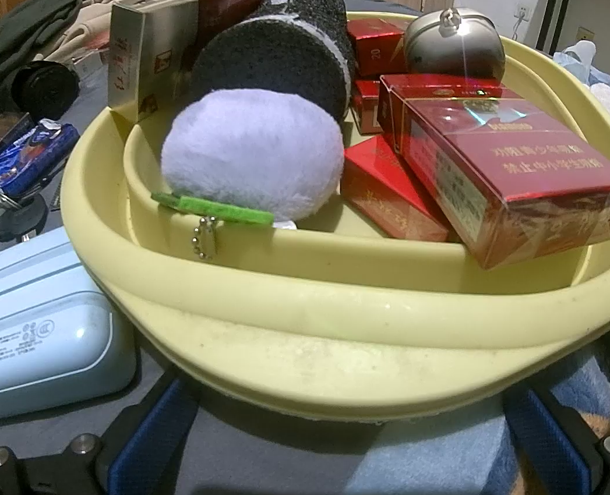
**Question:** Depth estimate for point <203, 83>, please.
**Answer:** 12.0 cm

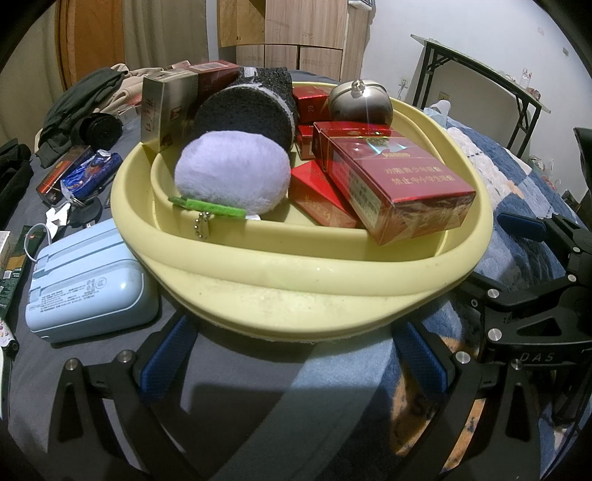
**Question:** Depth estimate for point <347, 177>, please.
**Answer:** 10.0 cm

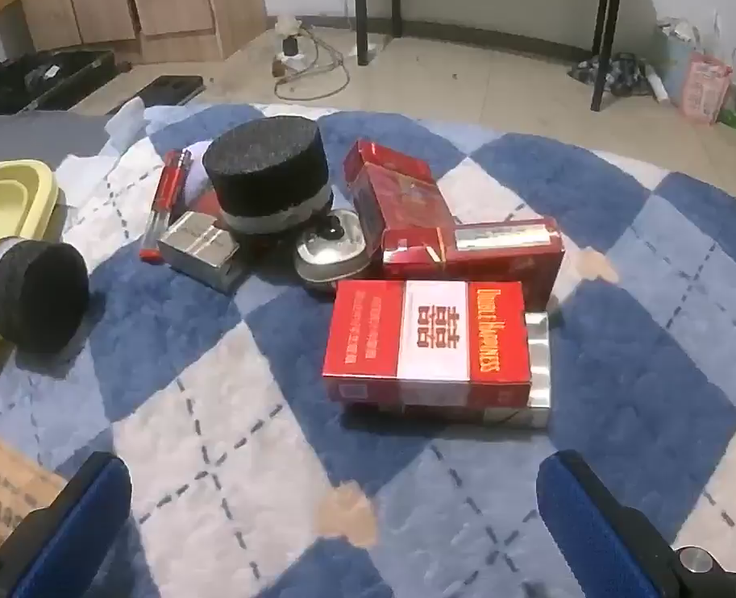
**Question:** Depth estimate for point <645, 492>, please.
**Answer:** 22.3 cm

